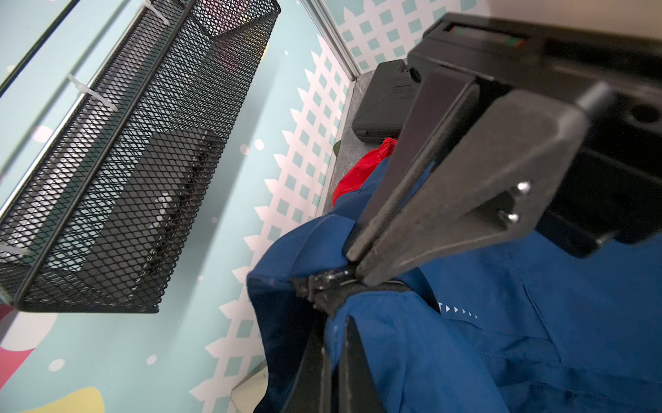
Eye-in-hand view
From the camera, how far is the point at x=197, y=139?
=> The depth is 22.4 centimetres.
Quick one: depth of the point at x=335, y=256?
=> The point at x=335, y=256 sits about 9.2 centimetres away.
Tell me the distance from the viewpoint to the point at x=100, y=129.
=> Estimated at 27.0 centimetres.
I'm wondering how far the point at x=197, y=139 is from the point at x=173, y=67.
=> Roughly 5.9 centimetres.
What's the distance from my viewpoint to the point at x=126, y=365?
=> 31.1 centimetres.
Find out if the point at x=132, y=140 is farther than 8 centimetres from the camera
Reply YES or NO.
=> YES.
